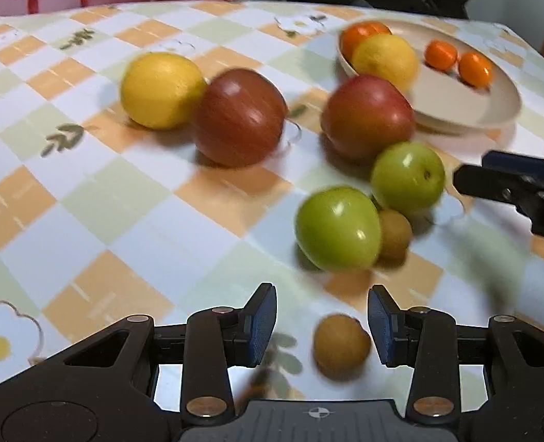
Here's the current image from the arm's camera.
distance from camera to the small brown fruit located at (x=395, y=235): 0.212 meters
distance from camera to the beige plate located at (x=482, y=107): 0.336 meters
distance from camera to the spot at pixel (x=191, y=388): 0.071 meters
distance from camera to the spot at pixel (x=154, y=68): 0.240 meters
